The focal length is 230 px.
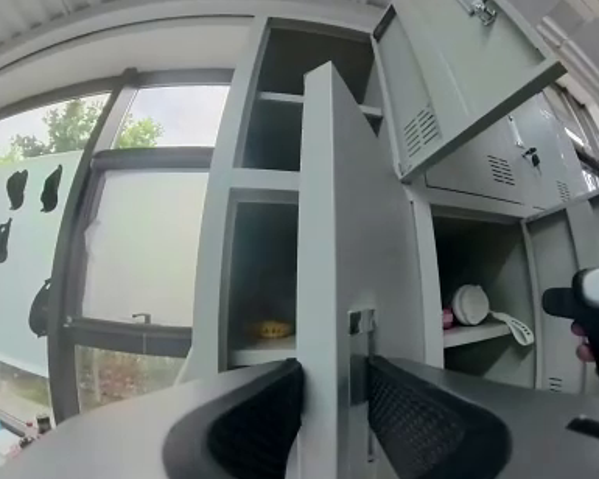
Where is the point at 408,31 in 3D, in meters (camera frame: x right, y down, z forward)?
(0.182, -0.376, 0.312)

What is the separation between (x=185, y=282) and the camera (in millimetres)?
967

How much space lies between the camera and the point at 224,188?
0.30 metres

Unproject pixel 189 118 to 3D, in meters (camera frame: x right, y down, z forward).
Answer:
(-0.646, -0.687, 1.233)

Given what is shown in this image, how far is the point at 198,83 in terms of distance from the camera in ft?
4.23

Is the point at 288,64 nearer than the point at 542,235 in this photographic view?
No

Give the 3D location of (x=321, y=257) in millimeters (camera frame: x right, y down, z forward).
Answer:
(9, 8, 103)

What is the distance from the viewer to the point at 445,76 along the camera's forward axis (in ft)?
0.77

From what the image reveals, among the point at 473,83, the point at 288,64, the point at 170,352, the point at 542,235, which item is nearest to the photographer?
the point at 473,83

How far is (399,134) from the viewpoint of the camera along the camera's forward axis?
356mm

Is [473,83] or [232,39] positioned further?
[232,39]

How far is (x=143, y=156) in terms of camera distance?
105.9 cm

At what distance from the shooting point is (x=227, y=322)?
0.934 feet

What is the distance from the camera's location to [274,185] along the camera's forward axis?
1.012 ft

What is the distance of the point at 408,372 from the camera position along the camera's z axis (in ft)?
0.24

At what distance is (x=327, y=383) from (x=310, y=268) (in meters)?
0.05

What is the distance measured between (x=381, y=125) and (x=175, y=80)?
150.9 centimetres

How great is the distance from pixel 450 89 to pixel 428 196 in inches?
6.32

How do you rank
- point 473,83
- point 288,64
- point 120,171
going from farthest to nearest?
point 120,171
point 288,64
point 473,83

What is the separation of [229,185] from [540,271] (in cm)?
55.9

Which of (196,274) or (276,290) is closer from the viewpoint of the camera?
(196,274)

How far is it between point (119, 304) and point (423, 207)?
118.9 cm

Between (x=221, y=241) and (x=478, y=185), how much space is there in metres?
0.43
